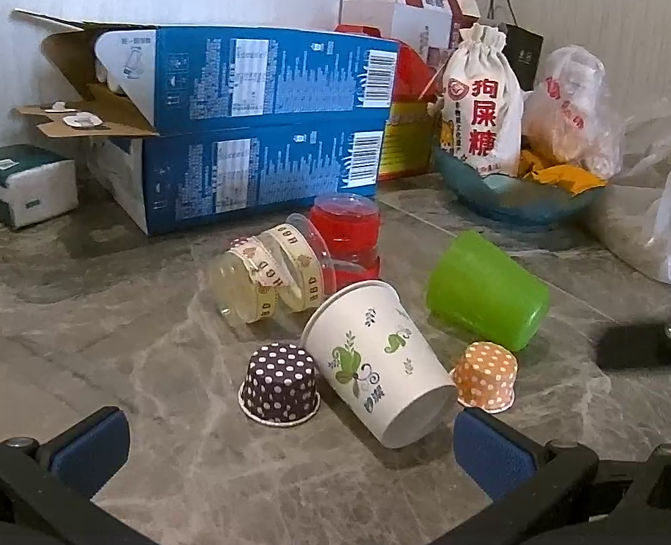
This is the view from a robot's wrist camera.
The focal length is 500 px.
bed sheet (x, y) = Not in this picture
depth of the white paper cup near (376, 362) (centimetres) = 26.6
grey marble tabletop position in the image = (21, 331)
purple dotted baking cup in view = Yes
